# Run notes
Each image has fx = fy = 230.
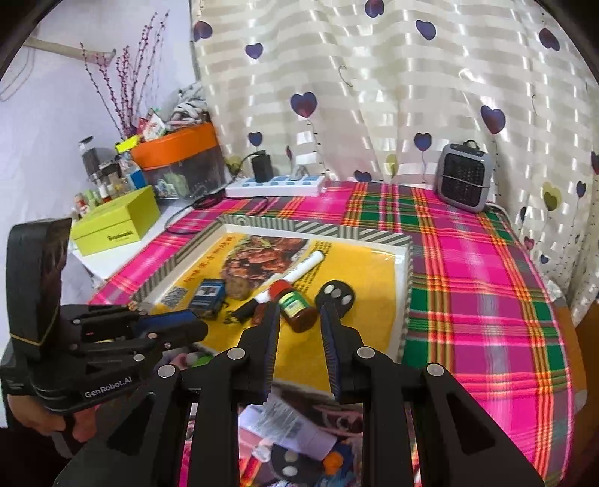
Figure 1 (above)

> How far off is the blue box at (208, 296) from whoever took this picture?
256 mm
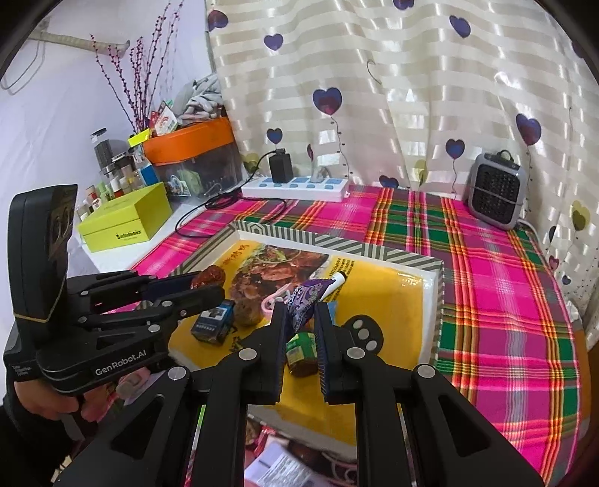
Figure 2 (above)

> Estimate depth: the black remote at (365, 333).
190 mm
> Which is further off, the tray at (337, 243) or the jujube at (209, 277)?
The tray
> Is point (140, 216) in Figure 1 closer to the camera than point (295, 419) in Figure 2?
No
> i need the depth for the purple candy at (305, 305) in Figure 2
124 mm
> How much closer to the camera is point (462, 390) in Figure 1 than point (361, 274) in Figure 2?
229 mm
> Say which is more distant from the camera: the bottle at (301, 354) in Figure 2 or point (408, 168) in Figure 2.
Point (408, 168) in Figure 2
